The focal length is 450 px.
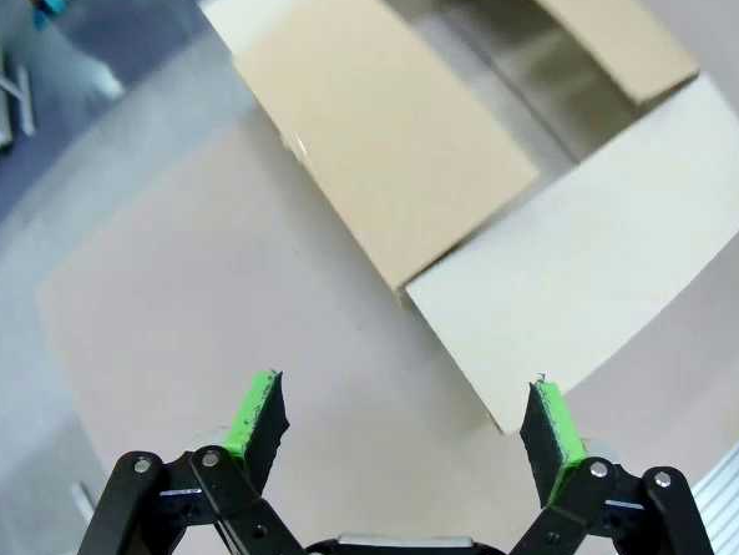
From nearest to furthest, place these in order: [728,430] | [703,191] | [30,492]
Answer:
[703,191] → [728,430] → [30,492]

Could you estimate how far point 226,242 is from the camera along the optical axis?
436 millimetres

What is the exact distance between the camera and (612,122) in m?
0.406

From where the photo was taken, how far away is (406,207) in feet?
1.017

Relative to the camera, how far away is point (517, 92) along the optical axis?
1.396ft

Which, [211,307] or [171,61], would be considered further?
[171,61]

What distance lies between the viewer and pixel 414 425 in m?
0.386

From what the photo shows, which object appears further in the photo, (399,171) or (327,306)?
(327,306)

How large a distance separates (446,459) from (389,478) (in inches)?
2.13

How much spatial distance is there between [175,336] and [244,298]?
0.282 ft

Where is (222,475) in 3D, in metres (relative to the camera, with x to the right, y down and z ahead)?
(-0.036, 0.048, 0.099)

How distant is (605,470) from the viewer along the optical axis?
0.100 m

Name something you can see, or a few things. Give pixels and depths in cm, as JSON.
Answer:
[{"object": "box", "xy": [384, 135], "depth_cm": 31.9}]

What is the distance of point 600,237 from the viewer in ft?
0.964

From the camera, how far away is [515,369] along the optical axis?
11.25 inches

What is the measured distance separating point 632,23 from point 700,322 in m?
0.296

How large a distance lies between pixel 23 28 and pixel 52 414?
205.8 centimetres

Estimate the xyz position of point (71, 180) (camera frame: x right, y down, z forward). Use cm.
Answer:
(-112.6, -36.7, 142.8)
